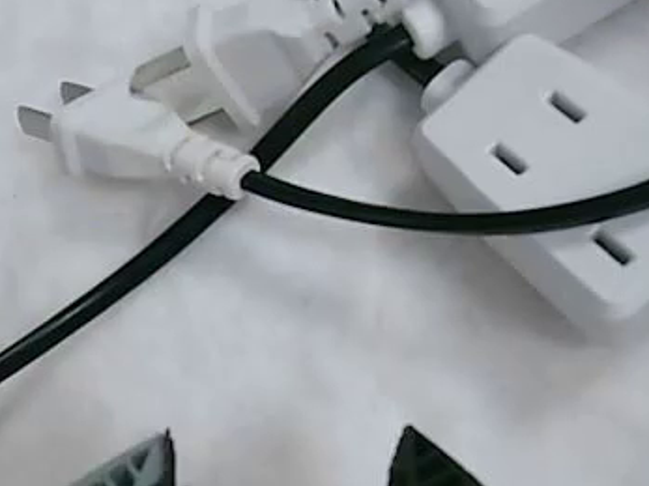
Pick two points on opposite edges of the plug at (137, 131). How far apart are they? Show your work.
Real span: about 1.4 cm
Opposite edges: (131, 177), (143, 98)
Apparent span = sqrt((143 - 131)^2 + (177 - 98)^2) = 80 px
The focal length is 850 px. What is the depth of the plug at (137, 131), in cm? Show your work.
Depth = focal length * real span / apparent span = 850 * 1.4 / 80 = 14.9 cm
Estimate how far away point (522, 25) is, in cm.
13.3
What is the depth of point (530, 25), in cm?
13.3
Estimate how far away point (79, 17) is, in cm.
17.0
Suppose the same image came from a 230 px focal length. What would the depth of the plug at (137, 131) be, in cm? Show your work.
Depth = focal length * real span / apparent span = 230 * 1.4 / 80 = 4.0 cm
